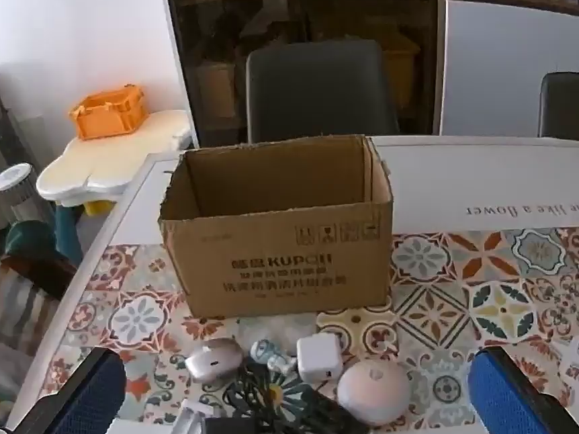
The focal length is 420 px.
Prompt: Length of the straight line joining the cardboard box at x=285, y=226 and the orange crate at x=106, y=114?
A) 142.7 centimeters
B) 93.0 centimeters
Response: A

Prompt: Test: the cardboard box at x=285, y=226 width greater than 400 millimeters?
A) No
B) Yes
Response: A

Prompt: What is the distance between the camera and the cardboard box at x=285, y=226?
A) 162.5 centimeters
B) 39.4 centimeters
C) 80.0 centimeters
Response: B

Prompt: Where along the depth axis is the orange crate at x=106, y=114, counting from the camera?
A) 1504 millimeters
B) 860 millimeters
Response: A

